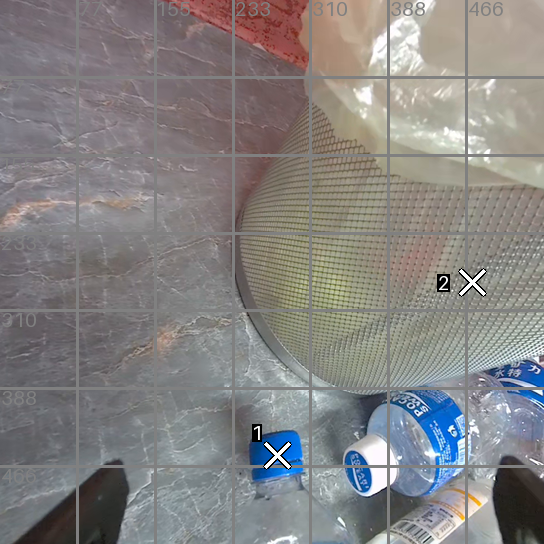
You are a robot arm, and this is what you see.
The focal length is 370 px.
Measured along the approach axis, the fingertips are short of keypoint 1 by 8 cm.
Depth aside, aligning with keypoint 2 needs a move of 8 cm right and 1 cm up.
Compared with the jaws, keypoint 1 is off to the left.
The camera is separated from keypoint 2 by 17 cm.
